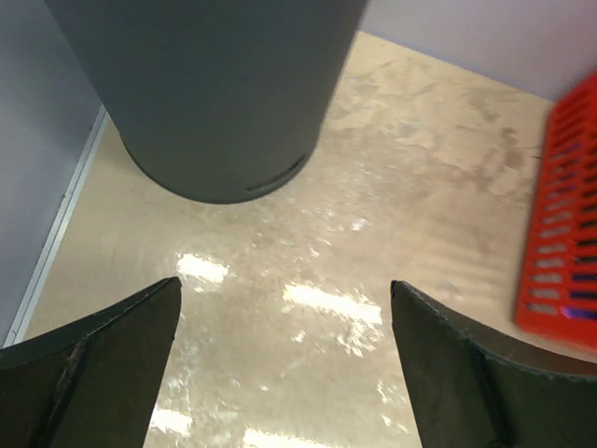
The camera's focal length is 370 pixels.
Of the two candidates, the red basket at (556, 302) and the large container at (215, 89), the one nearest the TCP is the large container.
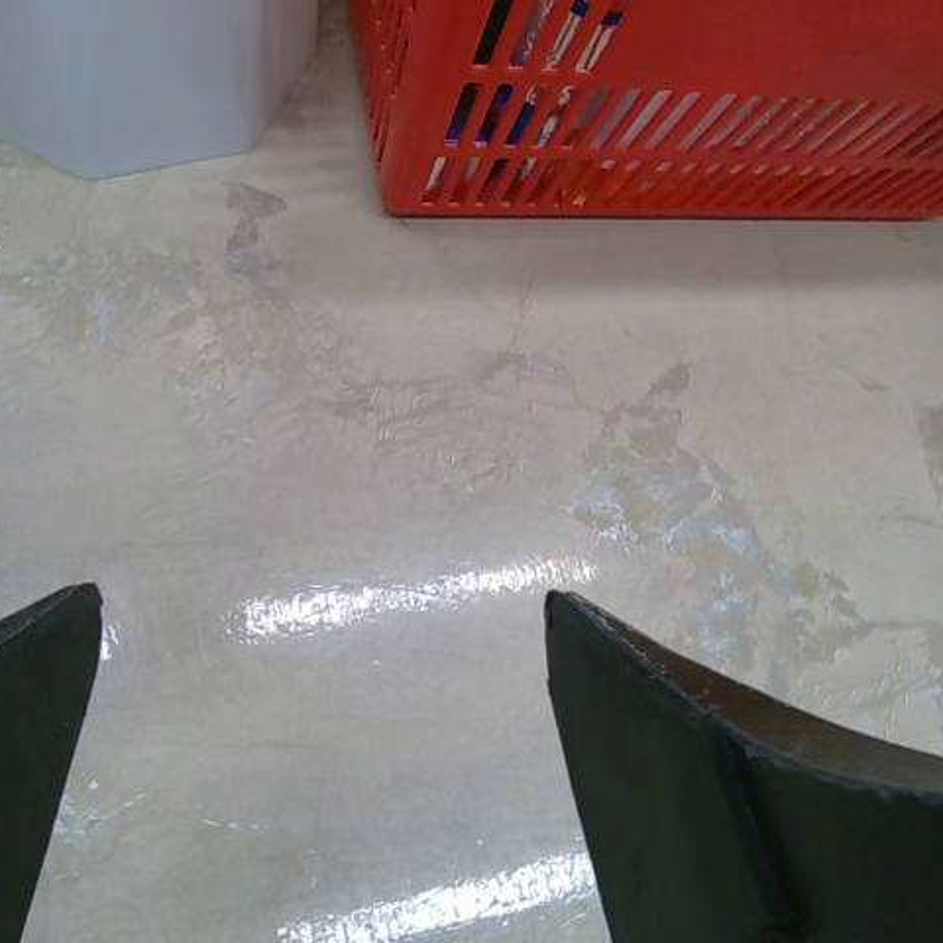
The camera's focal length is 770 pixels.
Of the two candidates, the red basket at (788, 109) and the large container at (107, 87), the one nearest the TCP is the large container.
